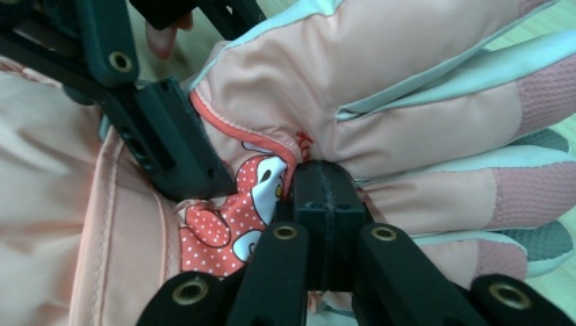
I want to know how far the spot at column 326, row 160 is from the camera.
I'd estimate 10.7 centimeters.
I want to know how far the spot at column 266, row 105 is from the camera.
I'd estimate 11.2 centimeters.
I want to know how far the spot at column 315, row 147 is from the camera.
I'd estimate 11.1 centimeters.
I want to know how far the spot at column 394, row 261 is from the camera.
I'd estimate 5.9 centimeters.
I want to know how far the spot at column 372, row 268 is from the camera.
I'd estimate 6.1 centimeters.
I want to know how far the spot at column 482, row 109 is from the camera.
I'd estimate 9.8 centimeters.
